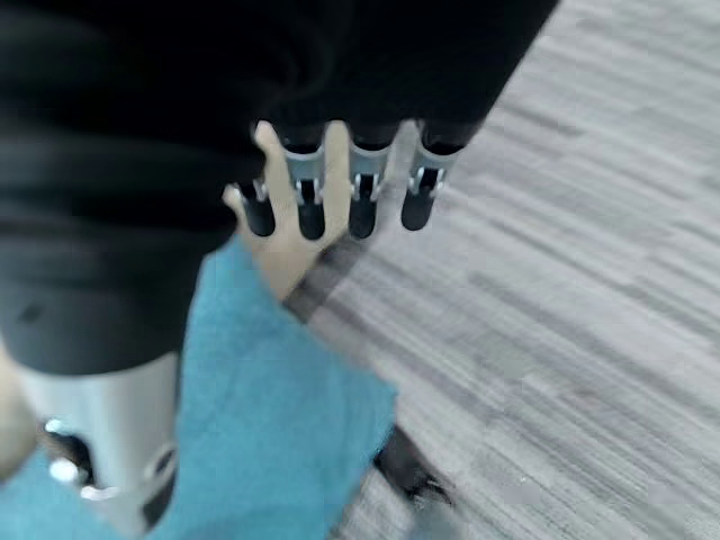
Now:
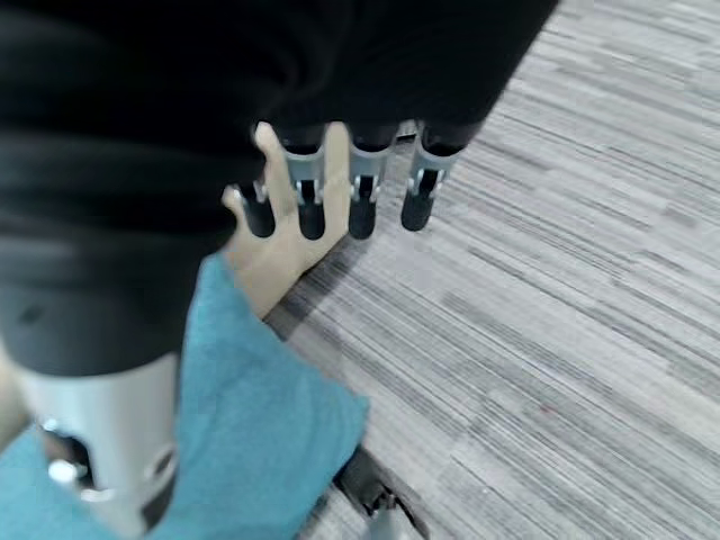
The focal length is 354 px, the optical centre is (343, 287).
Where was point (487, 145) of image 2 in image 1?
[509, 109]
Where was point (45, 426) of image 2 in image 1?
on the gripper
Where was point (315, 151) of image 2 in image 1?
on the gripper
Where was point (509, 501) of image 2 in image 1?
[546, 488]
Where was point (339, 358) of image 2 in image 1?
[362, 342]
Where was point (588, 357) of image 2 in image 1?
[626, 336]
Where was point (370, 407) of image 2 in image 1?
[398, 393]
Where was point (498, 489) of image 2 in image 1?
[535, 476]
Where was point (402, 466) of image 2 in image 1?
[433, 455]
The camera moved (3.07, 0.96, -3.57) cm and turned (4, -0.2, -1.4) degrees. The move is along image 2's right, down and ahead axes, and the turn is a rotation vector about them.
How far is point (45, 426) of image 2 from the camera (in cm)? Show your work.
Match in image 1: it moves with the camera, so can't triangulate
Estimated depth ≈ 5.9 cm
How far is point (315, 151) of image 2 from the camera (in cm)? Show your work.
Match in image 1: it moves with the camera, so can't triangulate
Estimated depth ≈ 14.1 cm
